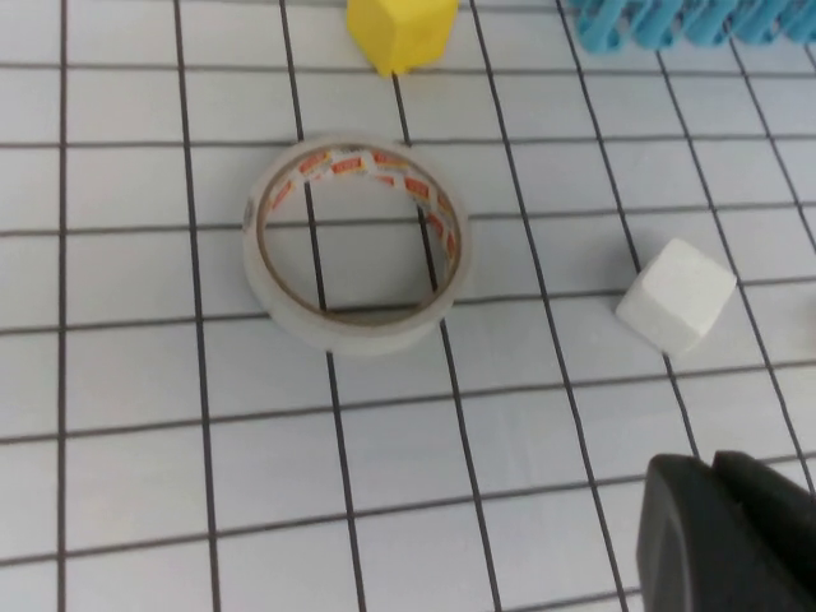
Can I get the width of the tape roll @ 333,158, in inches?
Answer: 3.8 in
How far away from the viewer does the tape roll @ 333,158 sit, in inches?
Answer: 13.8 in
